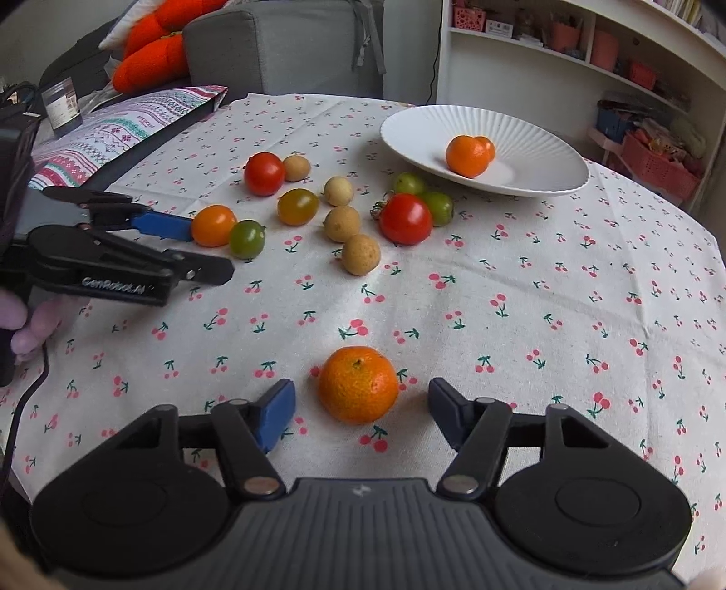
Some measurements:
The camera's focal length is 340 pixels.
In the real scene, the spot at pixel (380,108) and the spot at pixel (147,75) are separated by 21.9 in, point to point.
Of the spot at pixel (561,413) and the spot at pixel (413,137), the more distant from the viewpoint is the spot at pixel (413,137).
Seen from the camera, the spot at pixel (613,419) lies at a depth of 5.6 in.
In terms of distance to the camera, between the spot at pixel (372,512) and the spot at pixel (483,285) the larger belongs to the spot at pixel (483,285).
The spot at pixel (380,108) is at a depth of 16.9 in.
